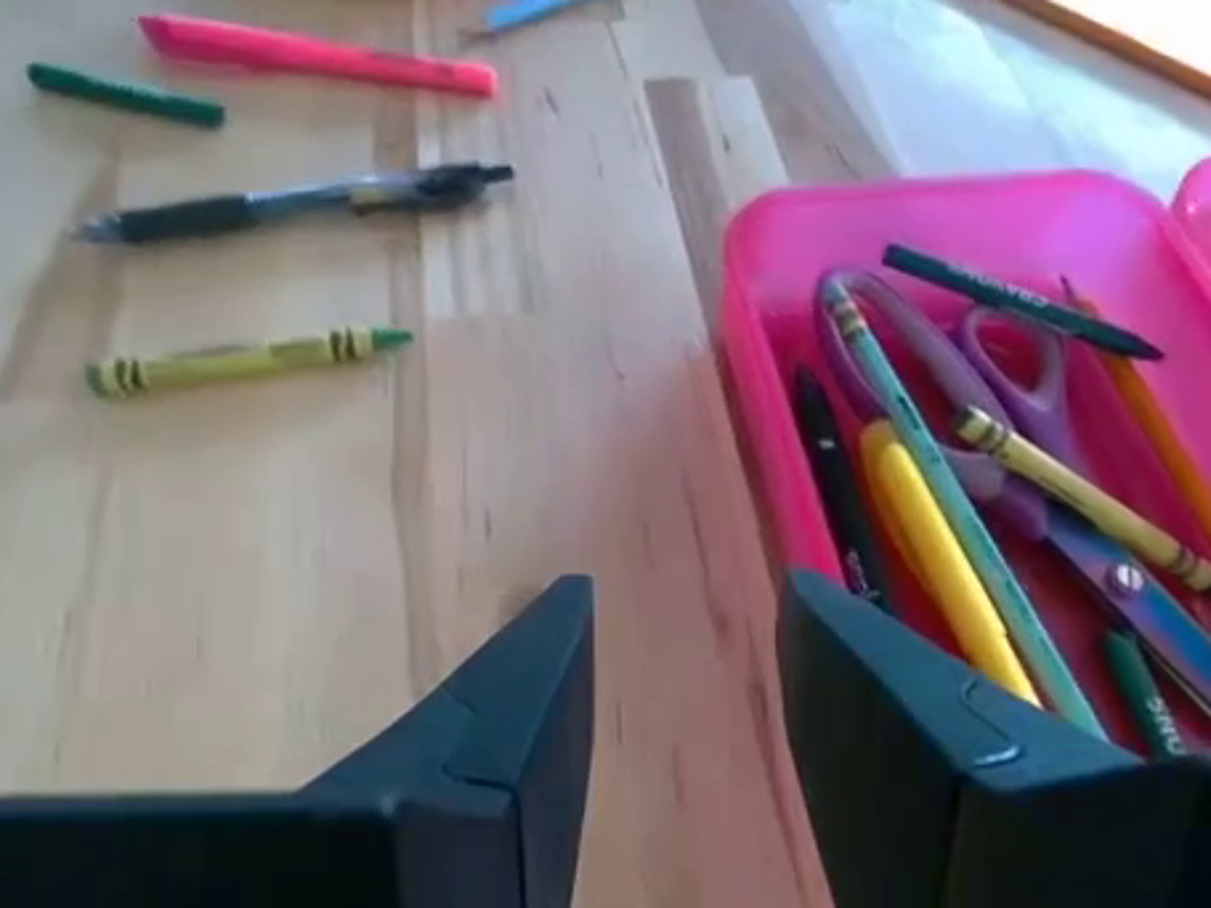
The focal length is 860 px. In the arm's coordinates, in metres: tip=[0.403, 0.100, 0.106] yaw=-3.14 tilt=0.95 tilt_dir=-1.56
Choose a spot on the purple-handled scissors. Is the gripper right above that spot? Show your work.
Purple-handled scissors: at (1018, 378)
Where the gripper would land: (647, 805)
Gap right in the image ≈ 0.117 m
Gap up in the image ≈ 0.123 m
Image right, in the arm's axes = (cos(yaw), sin(yaw)) = (cos(-3.14), sin(-3.14)) = (-1.000, -0.002)
Image up, in the arm's axes = (-sin(yaw), cos(yaw)) = (0.002, -1.000)
Move = gap right · image right + gap up · image up = 0.117 · (-1.000, -0.002) + 0.123 · (0.002, -1.000) = (-0.117, -0.123) m
Goal = tip + move = (0.403, 0.100) + (-0.117, -0.123) = (0.286, -0.023) m
Distance to move = √((-0.117)² + (-0.123)²) = 0.170 m
Lined up (within 0.02 m)? 0.170 ≥ 0.02, so no
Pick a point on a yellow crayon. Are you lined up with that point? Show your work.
Yellow crayon: at (240, 359)
Where the gripper would land: (647, 805)
Gap right in the image ≈ -0.115 m
Gap up in the image ≈ 0.118 m
Image right, in the arm's axes = (cos(yaw), sin(yaw)) = (cos(-3.14), sin(-3.14)) = (-1.000, -0.002)
Image up, in the arm's axes = (-sin(yaw), cos(yaw)) = (0.002, -1.000)
Move = gap right · image right + gap up · image up = -0.115 · (-1.000, -0.002) + 0.118 · (0.002, -1.000) = (0.115, -0.118) m
Goal = tip + move = (0.403, 0.100) + (0.115, -0.118) = (0.518, -0.018) m
Distance to move = √(0.115² + (-0.118)²) = 0.165 m
Lined up (within 0.02 m)? 0.165 ≥ 0.02, so no
